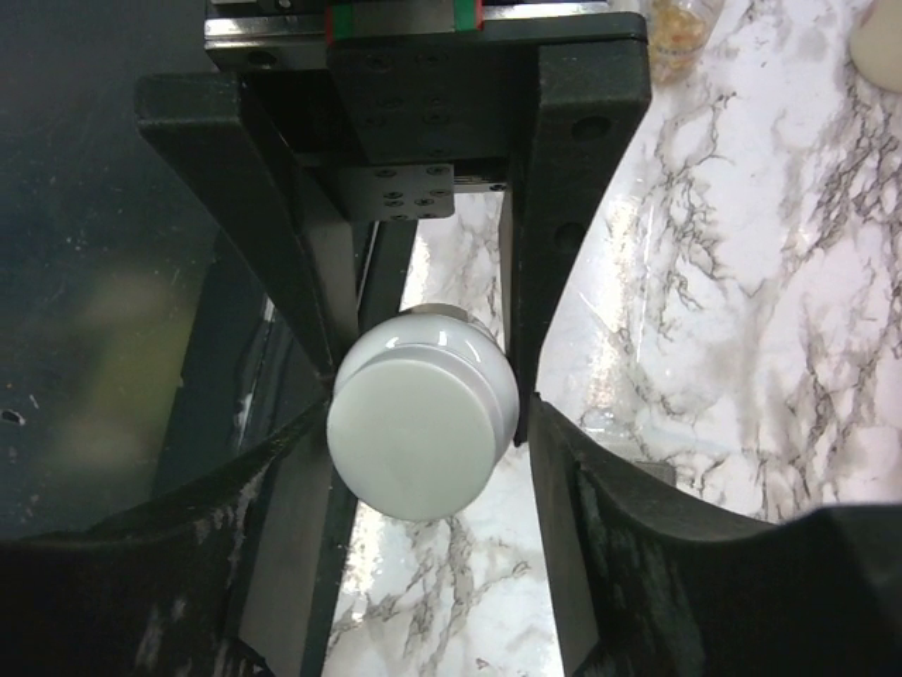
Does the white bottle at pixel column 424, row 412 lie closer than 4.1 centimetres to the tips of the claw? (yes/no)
yes

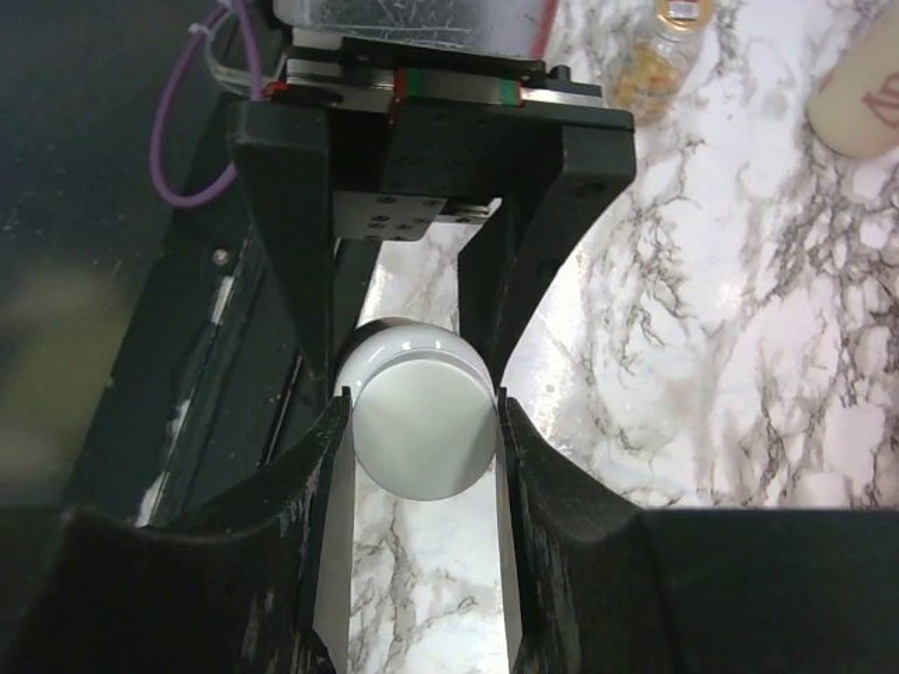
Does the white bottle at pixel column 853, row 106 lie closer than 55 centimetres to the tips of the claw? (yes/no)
yes

